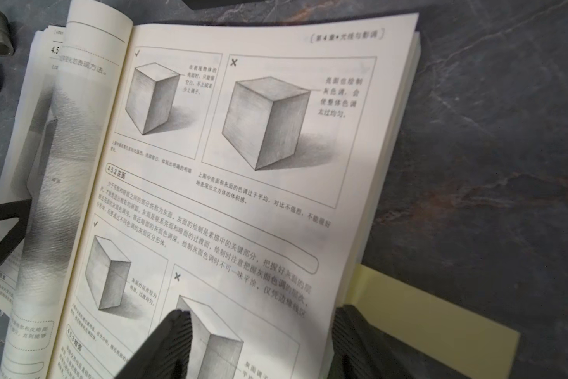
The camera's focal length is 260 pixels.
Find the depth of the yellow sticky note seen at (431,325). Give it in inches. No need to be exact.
The range from the camera to the yellow sticky note seen at (431,325) is 4 inches.

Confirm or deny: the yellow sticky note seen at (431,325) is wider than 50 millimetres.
No

